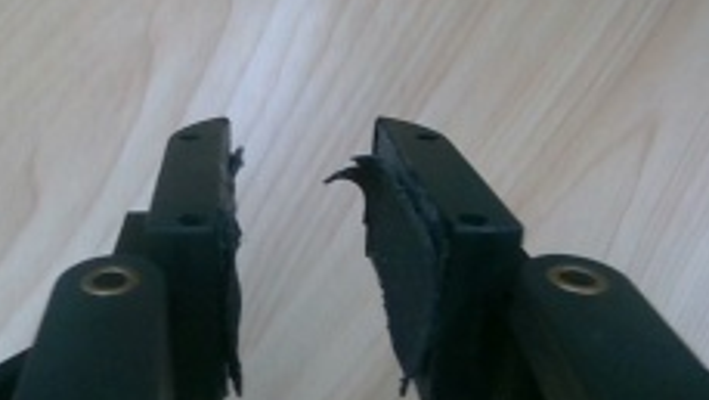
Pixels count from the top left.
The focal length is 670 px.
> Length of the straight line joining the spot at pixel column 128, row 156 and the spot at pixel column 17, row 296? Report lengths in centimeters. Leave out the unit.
4.8
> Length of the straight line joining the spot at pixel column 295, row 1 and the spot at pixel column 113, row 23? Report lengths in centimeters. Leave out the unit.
5.7
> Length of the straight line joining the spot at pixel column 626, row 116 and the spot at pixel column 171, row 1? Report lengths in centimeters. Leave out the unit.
13.2
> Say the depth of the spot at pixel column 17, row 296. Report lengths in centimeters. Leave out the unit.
16.8
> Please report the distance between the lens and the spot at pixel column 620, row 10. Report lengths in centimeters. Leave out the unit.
19.6
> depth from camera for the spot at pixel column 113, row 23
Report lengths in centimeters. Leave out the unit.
19.8
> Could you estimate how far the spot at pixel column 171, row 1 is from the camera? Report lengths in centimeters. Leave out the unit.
20.0
